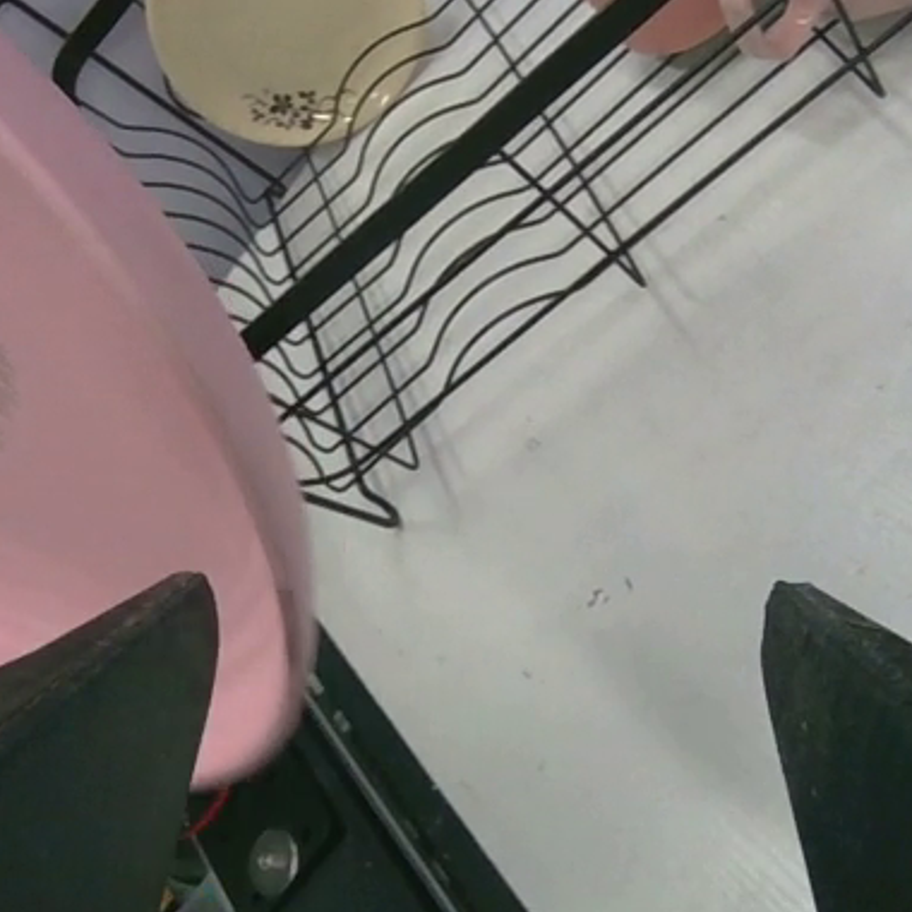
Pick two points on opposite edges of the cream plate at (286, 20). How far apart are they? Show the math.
Physical size: about 15.2 cm
Edge pixels: (150, 28), (426, 19)
Size in the image = sqrt((426 - 150)^2 + (28 - 19)^2) = 276 px
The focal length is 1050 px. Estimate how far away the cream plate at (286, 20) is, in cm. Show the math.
Depth = focal length * physical size / size in the image = 1050 * 15.2 / 276 = 57.8 cm
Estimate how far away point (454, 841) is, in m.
0.44
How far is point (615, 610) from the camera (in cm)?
42.7
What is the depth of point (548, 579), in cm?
45.1
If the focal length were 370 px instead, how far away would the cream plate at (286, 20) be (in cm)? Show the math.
Depth = focal length * physical size / size in the image = 370 * 15.2 / 276 = 20.4 cm
